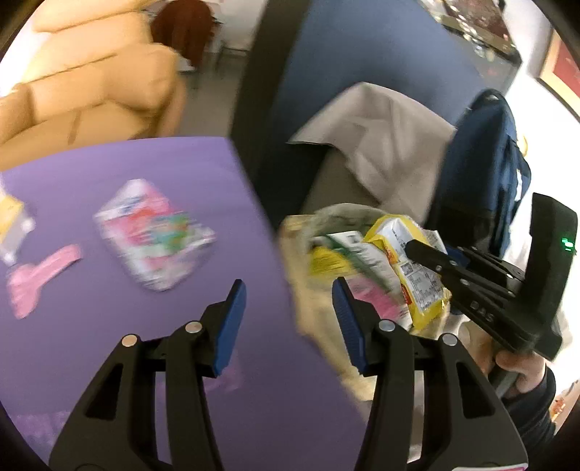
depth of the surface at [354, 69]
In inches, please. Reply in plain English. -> The camera sees the surface at [354, 69] at a depth of 14.2 in.
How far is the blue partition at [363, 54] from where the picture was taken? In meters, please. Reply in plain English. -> The blue partition at [363, 54] has a depth from the camera of 0.333 m.
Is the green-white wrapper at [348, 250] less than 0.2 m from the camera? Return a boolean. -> false
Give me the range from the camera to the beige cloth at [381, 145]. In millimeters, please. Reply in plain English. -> Looking through the camera, the beige cloth at [381, 145] is about 337 mm away.
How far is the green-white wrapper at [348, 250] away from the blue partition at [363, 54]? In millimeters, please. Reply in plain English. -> In the real scene, the green-white wrapper at [348, 250] and the blue partition at [363, 54] are separated by 405 mm, point to point.
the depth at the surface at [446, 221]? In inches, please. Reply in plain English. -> Measured from the camera, the surface at [446, 221] is 10.5 in away.
